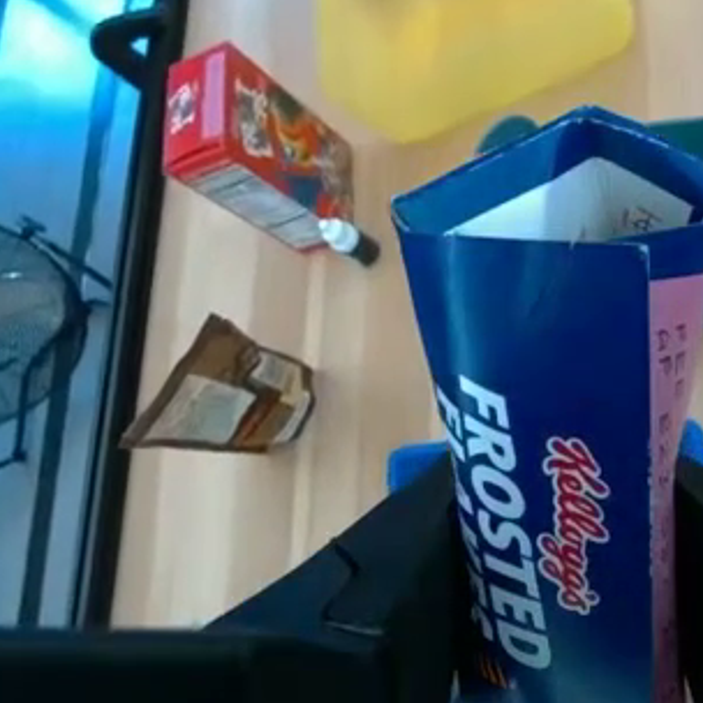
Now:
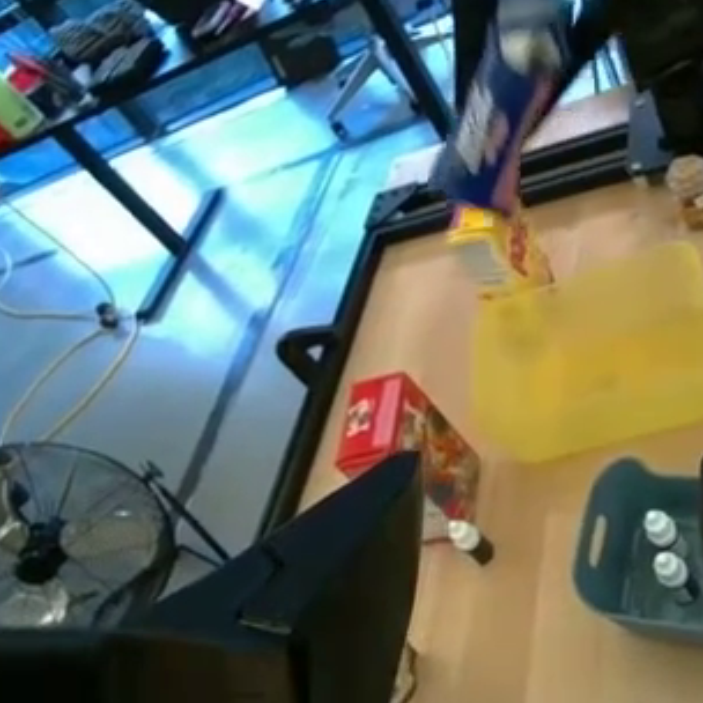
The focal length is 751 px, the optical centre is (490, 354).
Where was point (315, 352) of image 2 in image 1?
[141, 46]
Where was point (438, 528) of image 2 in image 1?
[311, 232]
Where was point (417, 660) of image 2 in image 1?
[312, 376]
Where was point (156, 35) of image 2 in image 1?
out of view
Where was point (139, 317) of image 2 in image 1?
out of view
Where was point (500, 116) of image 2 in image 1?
out of view
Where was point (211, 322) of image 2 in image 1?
[58, 48]
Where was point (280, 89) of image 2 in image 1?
out of view
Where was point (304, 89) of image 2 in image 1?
out of view
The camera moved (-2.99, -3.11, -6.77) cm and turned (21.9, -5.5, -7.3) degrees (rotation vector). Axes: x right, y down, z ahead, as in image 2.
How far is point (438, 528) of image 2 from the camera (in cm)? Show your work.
In image 1: (311, 232)
Lens distortion: small
Corrected for the turn = (311, 232) rotated by (-21.9, 5.5, 7.3) degrees = (384, 505)
Disparity in x = 384 - 438 = -54 px
Pixels from centre = 384 - 490 = -106 px
Depth = (focal length × move right - pixels from centre × move ahead) / disparity = (751 × (-2.99) - (-106) × (-6.77)) / (-54) = (-2245.49 - 717.62) / (-54) = -2963.11 / (-54) = 54.9 cm
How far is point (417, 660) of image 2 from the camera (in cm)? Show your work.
In image 1: (312, 376)
Lens distortion: small
Corrected for the turn = (312, 376) rotated by (-21.9, 5.5, 7.3) degrees = (355, 657)
Disparity in x = 355 - 417 = -62 px
Pixels from centre = 355 - 490 = -135 px
Depth = (focal length × move right - pixels from centre × move ahead) / disparity = (751 × (-2.99) - (-135) × (-6.77)) / (-62) = (-2245.49 - 913.95) / (-62) = -3159.44 / (-62) = 51.0 cm
